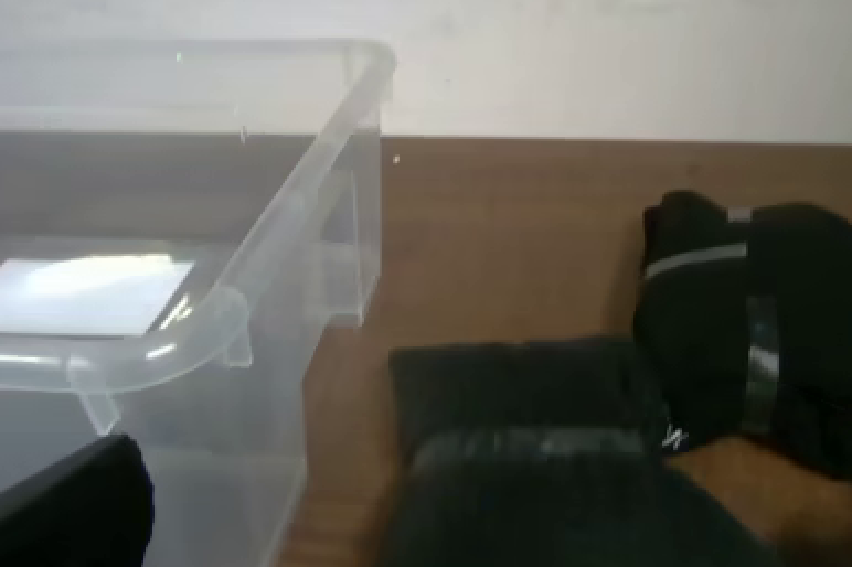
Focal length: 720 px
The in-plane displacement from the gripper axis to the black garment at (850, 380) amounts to 14.8 cm to the right and 11.4 cm down.
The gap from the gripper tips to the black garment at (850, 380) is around 25.0 cm.
